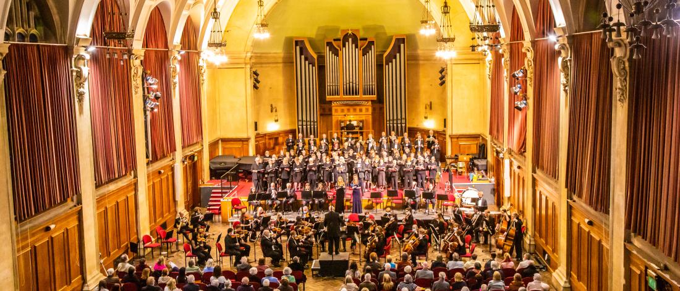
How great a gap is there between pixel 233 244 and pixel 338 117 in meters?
15.6

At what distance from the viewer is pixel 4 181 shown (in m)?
12.1

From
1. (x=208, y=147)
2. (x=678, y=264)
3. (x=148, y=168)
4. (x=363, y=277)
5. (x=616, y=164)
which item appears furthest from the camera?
(x=208, y=147)

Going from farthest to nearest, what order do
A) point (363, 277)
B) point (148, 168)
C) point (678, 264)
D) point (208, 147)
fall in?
point (208, 147) → point (148, 168) → point (363, 277) → point (678, 264)

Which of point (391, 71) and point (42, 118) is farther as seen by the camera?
point (391, 71)

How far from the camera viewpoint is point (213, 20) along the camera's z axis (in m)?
26.6

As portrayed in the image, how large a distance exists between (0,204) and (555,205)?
1265 cm

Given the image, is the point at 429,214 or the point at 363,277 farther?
the point at 429,214

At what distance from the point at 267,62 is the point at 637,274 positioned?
78.3 feet

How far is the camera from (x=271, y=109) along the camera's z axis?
3259cm

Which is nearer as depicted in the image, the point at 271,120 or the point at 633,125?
the point at 633,125

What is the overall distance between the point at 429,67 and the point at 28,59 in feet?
71.8

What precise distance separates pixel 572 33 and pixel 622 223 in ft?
16.4

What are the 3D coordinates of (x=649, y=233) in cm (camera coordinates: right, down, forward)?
(513, 147, 1057)

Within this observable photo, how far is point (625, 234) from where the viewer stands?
1147 cm

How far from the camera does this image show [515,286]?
12.6 m

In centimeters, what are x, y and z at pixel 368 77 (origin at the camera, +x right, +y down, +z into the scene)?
(141, -342, 3200)

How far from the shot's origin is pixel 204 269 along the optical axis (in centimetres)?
1458

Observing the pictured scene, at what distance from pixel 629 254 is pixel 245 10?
21.5 metres

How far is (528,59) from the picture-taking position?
60.7ft

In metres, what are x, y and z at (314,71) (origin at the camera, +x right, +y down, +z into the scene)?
(-1.30, -3.72, 32.22)

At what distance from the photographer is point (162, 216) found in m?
21.8

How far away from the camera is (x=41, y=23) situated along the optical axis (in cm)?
1451
